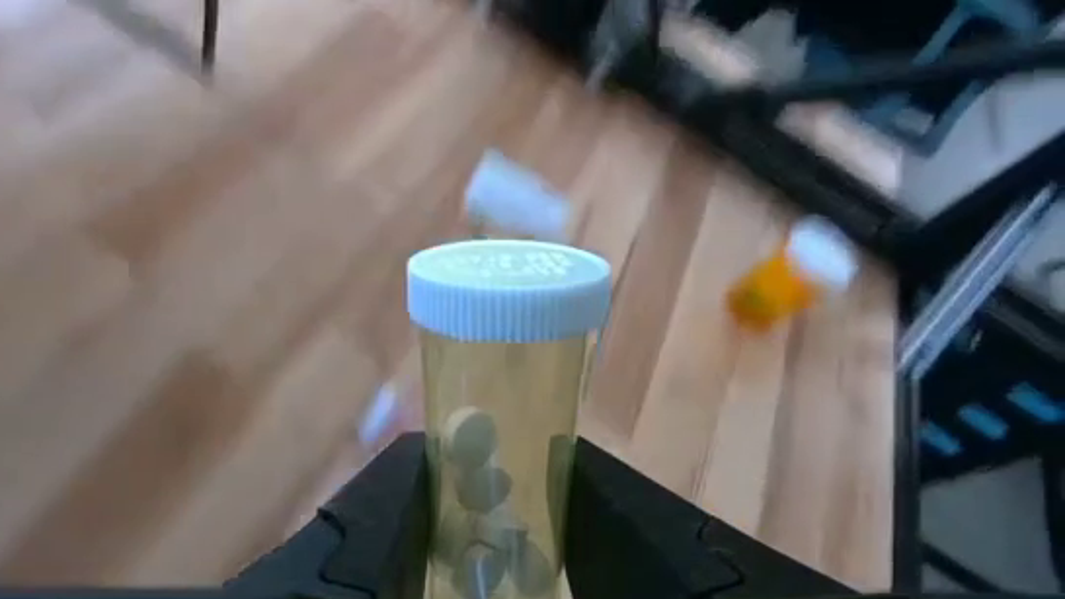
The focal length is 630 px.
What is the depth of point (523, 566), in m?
0.090
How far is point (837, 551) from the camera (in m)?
0.368
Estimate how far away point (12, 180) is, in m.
0.304
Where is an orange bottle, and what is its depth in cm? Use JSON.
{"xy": [806, 272], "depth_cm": 38.5}
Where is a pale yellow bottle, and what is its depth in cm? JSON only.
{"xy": [508, 299], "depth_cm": 7.5}
